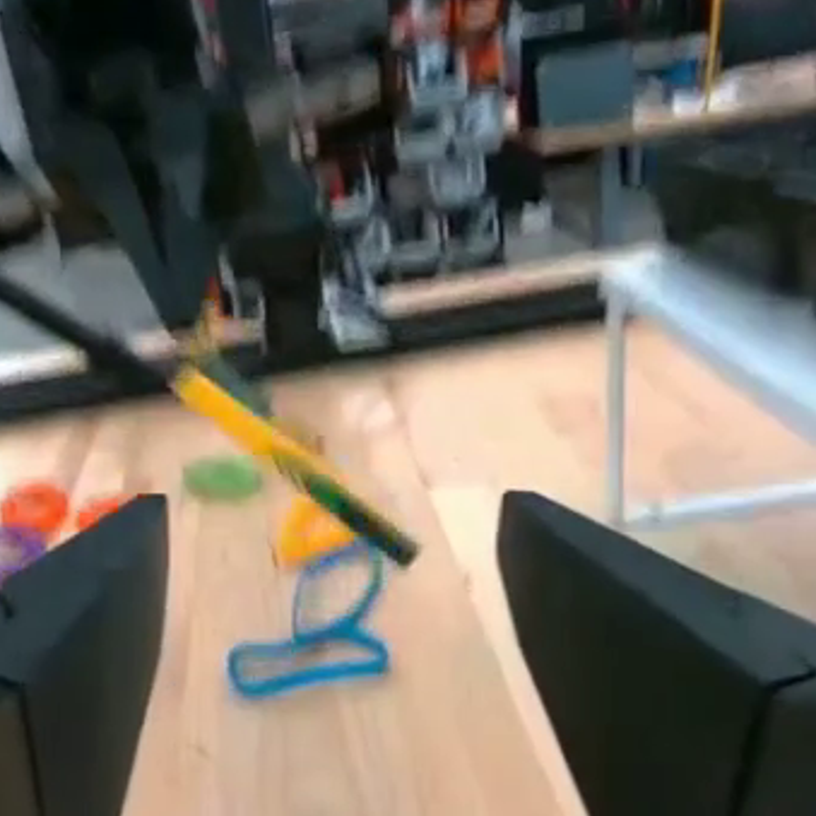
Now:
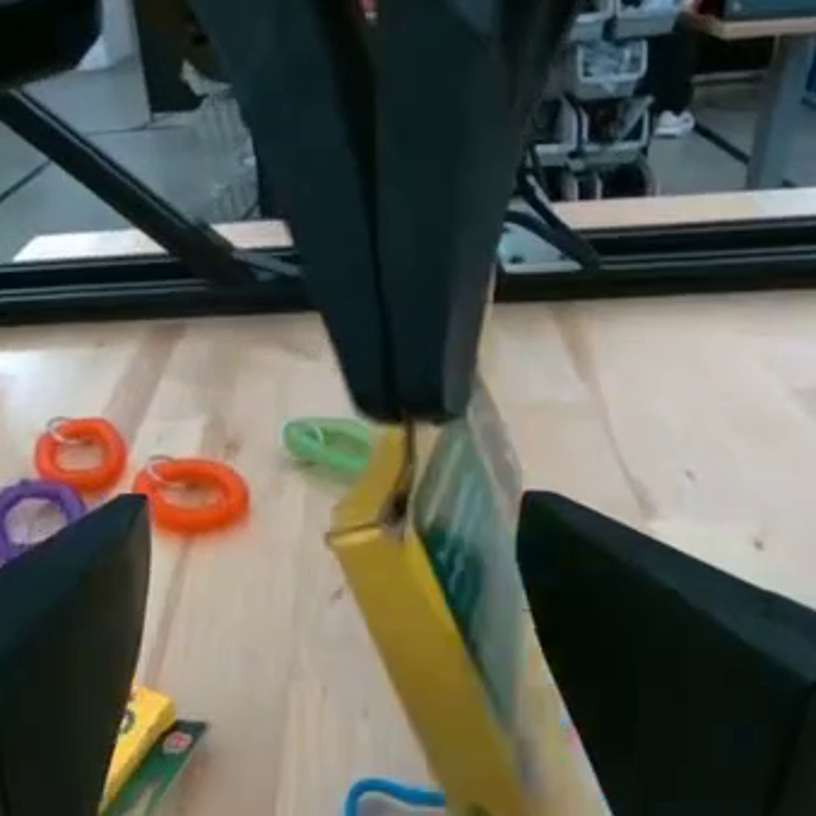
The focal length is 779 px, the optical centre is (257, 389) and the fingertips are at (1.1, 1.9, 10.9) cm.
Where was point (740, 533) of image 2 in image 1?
[481, 491]
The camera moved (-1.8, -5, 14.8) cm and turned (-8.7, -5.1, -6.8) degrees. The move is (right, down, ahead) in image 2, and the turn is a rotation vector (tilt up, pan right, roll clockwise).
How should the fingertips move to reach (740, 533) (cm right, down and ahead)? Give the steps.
In image 1: (481, 491)
Lens distortion: small
With the camera's turn undone = (481, 491) rotated by (8.7, 5.1, 6.8) degrees = (548, 404)
Shift in x = 548 - 740 = -192 px
Pixels from centre = 548 - 257 = 291 px
Depth = (focal length * move right - pixels from centre * move ahead) / shift = (779 * (-1.8) - 291 * 14.8) / (-192) = (-1402.2 - 4306.8) / (-192) = -5709 / (-192) = 29.7 cm
Right of the camera ≈ 18.6 cm
Down from the camera ≈ 5.5 cm
From the fingertips = (right, down, depth) - fingertips = (18.6, 5.5, 29.7) - (1.1, 1.9, 10.9) = (17.5, 3.6, 18.8) cm
Between the fingers? no
